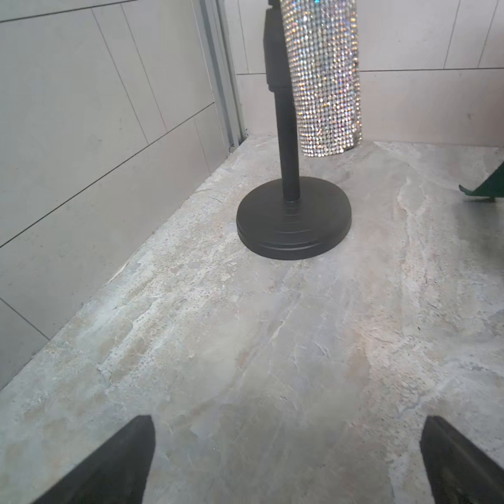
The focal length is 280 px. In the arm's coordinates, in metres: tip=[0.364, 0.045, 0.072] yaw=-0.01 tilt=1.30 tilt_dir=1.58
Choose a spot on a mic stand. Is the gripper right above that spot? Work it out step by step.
Mic stand: pixel (294, 219)
Where the gripper would land: (302, 474)
Offset right in the image ≈ -0.001 m
Offset up in the image ≈ 0.177 m
Image right, in the arm's axes = (cos(yaw), sin(yaw)) = (cos(-0.01), sin(-0.01)) = (1.000, -0.010)
Image up, in the arm's axes = (-sin(yaw), cos(yaw)) = (0.010, 1.000)
Move = offset right × image right + offset up × image up = -0.001 × (1.000, -0.010) + 0.177 × (0.010, 1.000) = (0.001, 0.177) m
Target = tip + move = (0.364, 0.045) + (0.001, 0.177) = (0.365, 0.222) m
Distance to move = √(0.001² + 0.177²) = 0.177 m
Lined up (within 0.02 m)? 0.177 ≥ 0.02, so no
